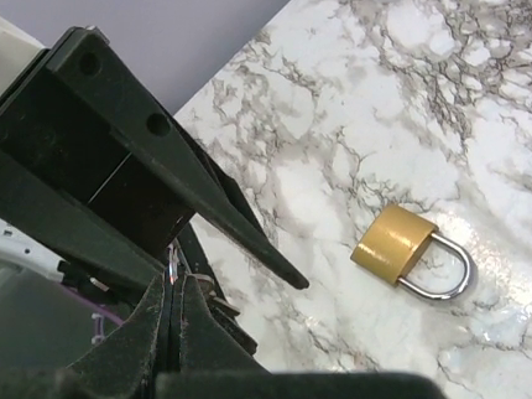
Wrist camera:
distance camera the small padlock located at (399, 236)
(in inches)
17.1 inches
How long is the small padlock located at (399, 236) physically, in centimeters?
9.7 centimeters
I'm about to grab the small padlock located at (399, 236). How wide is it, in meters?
0.060 meters
